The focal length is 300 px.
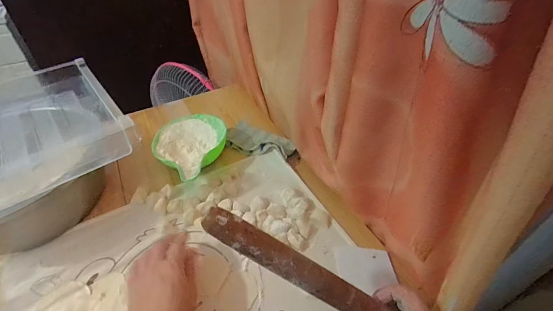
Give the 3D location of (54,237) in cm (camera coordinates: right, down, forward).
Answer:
(-36.2, 13.4, 49.1)

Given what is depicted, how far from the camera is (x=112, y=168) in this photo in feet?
2.040

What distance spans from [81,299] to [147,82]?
0.835 metres

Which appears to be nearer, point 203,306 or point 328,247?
point 203,306

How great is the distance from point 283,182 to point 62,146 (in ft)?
1.235

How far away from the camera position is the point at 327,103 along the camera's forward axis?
0.373m

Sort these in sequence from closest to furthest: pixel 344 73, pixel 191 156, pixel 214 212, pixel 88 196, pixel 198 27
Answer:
1. pixel 214 212
2. pixel 344 73
3. pixel 88 196
4. pixel 191 156
5. pixel 198 27

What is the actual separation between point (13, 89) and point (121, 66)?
3.024 feet

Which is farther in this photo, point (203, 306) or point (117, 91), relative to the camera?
point (117, 91)

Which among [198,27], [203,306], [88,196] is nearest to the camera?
[203,306]

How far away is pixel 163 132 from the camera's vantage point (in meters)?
0.623

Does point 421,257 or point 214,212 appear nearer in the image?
point 214,212

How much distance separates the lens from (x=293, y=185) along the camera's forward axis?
56.3 centimetres

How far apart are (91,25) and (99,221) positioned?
0.728m

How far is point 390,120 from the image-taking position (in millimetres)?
322

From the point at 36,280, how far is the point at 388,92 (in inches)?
21.82

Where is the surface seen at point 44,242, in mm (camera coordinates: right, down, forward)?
(-379, 142, 491)

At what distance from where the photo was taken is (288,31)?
506mm

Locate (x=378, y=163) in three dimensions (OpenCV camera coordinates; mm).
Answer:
(128, 10, 377)

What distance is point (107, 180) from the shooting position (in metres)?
0.595

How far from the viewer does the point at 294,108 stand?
0.559 metres

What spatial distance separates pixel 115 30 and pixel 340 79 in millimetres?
927

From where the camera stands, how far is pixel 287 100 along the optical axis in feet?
1.842
